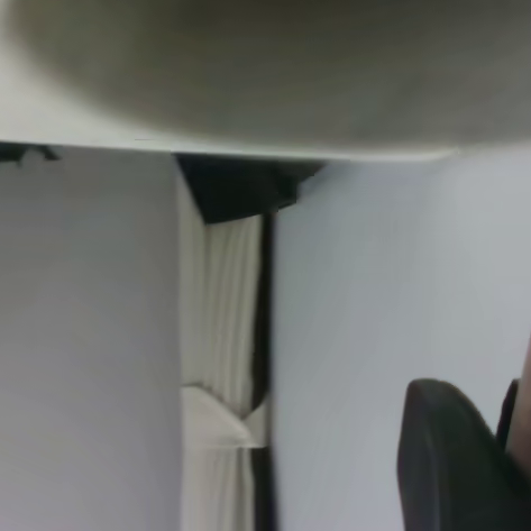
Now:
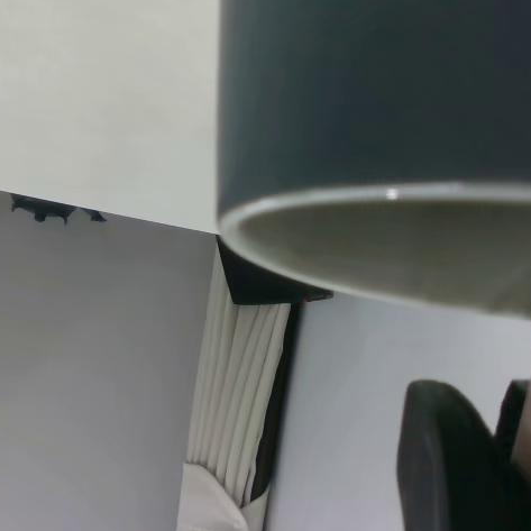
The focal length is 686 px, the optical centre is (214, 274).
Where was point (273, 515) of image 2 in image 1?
[275, 422]
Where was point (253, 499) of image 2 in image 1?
[253, 409]
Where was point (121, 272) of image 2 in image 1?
[87, 209]
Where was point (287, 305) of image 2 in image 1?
[259, 217]
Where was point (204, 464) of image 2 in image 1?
[201, 384]
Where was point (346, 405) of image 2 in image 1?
[330, 307]
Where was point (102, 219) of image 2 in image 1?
[56, 157]
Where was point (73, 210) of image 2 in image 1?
[24, 151]
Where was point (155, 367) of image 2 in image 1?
[137, 300]
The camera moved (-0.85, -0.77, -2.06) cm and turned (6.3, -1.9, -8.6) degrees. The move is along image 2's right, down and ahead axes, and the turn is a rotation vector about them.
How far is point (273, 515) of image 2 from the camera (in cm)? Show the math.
In image 1: (275, 422)
Lens distortion: small
With the camera's turn undone = (275, 422) rotated by (-6.3, 1.9, 8.6) degrees = (271, 513)
Shift in x = 271 − 273 = -2 px, too small to triangulate
Depth by eye ≈ 119.1 cm
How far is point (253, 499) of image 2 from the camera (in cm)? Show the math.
In image 1: (253, 409)
Lens distortion: small
With the camera's turn undone = (253, 409) rotated by (-6.3, 1.9, 8.6) degrees = (250, 496)
Shift in x = 250 − 253 = -3 px, too small to triangulate
Depth by eye ≈ 118.4 cm
